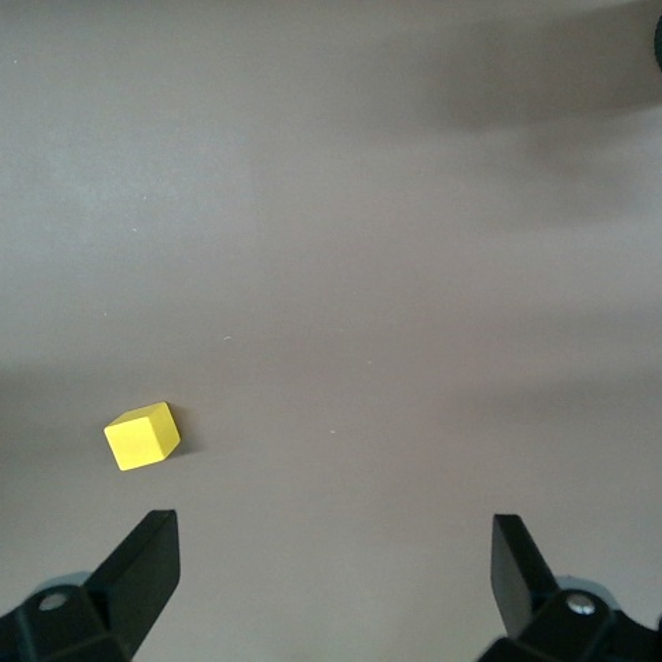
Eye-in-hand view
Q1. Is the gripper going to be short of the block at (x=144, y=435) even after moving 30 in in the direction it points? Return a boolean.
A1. False

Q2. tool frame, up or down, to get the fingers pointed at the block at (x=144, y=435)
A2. Move down.

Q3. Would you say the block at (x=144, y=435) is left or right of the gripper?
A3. Left, judging by the image.

